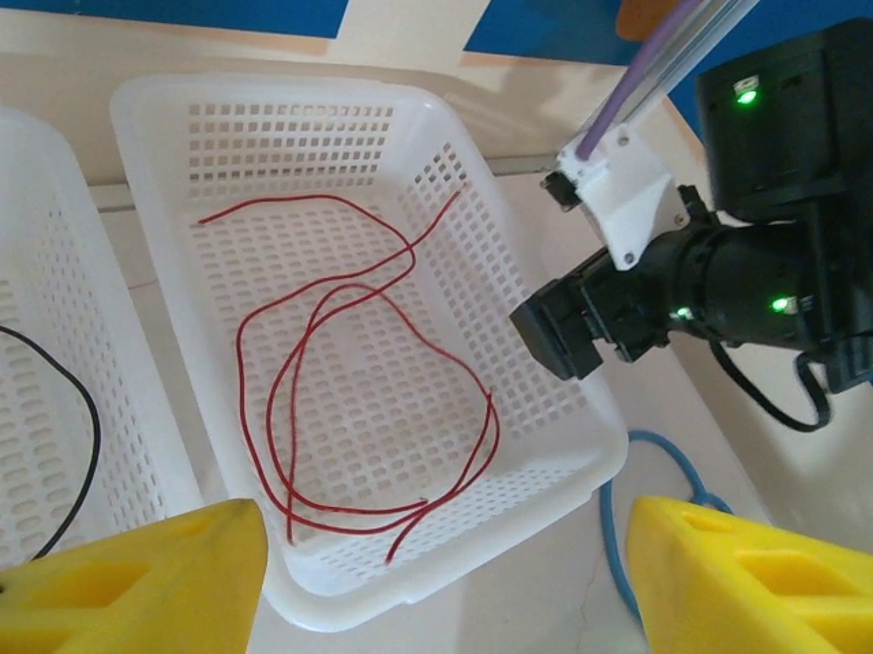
In this image, the depth of the perforated white plastic basket seen at column 546, row 477 is roughly 36.6 centimeters.
